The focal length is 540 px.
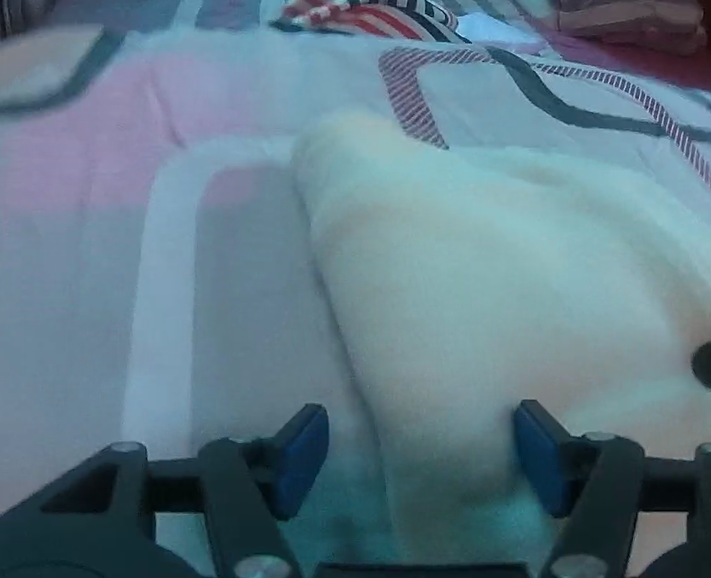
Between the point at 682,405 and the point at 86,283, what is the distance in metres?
0.224

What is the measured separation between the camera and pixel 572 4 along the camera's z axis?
1142 mm

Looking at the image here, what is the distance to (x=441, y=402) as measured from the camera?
138 mm

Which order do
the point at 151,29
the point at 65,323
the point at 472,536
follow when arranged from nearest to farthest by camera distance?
the point at 472,536, the point at 65,323, the point at 151,29

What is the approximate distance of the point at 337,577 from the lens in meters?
0.063

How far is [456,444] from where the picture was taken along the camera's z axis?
13.1 cm

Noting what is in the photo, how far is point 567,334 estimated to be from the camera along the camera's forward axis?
160mm

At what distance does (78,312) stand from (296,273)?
0.296 ft

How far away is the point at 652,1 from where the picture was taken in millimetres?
1087

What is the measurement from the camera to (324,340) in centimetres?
20.0

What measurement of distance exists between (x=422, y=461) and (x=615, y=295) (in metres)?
0.095

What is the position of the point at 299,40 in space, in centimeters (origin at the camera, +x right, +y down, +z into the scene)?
(-4.7, -18.7, 37.6)

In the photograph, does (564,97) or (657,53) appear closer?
(564,97)

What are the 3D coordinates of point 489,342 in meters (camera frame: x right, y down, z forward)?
(0.038, 0.015, 0.152)

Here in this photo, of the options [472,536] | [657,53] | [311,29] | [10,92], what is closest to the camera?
[472,536]

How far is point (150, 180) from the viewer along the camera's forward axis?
24.6 centimetres

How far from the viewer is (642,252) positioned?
0.185 metres

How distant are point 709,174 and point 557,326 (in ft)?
0.881

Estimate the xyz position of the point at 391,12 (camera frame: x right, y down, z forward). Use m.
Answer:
(0.044, -0.421, 0.745)

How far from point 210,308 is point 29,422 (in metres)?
0.083

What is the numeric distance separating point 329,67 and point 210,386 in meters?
0.252

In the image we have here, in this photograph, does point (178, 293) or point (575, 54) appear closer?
point (178, 293)

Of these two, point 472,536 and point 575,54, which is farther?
point 575,54
